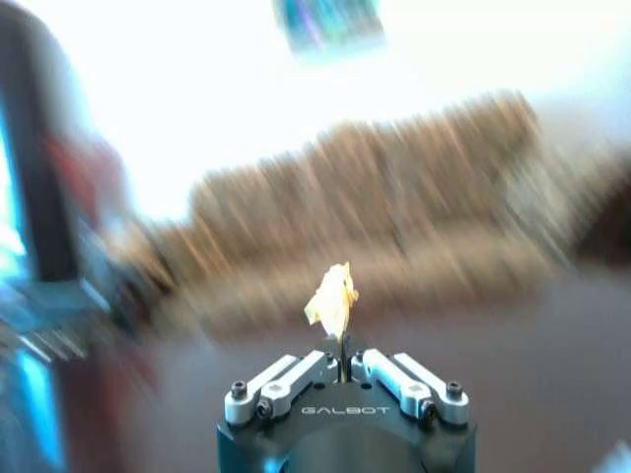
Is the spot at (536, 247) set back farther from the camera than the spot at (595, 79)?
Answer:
nope
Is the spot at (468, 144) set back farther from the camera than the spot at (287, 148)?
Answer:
nope
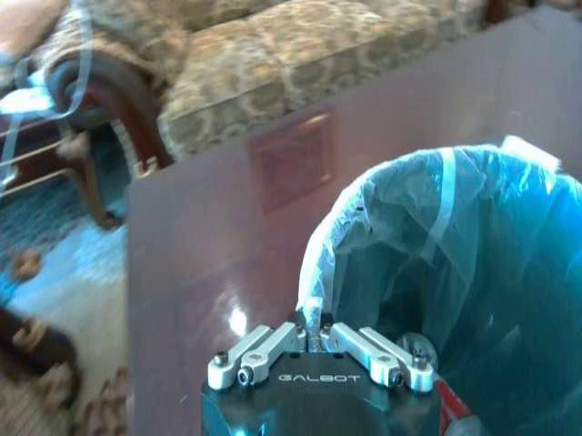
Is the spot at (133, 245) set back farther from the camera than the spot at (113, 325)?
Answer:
nope
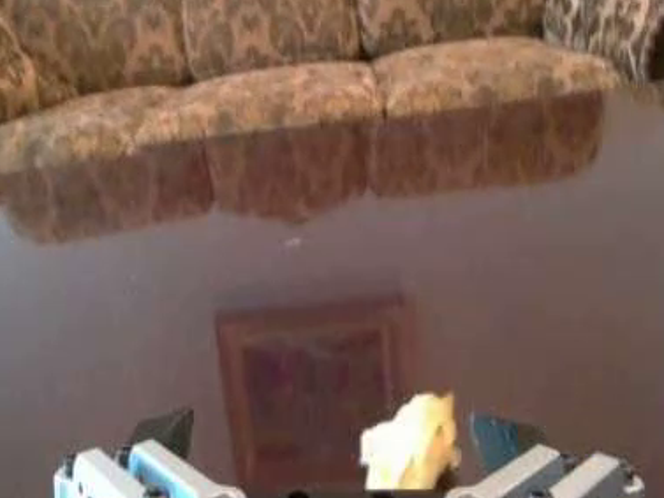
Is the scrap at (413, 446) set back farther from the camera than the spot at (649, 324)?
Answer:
nope
